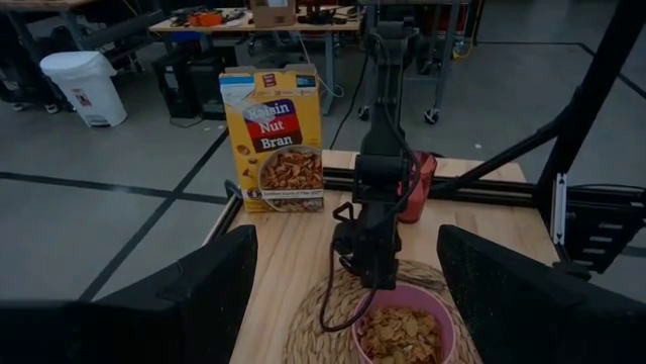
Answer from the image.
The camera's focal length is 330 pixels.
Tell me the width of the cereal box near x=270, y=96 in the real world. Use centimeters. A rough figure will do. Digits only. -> 20
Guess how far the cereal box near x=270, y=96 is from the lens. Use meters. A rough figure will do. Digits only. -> 0.66
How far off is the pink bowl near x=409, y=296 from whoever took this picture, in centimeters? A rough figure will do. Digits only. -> 54
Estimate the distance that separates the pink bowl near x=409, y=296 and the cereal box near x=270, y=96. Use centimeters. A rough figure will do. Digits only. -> 46
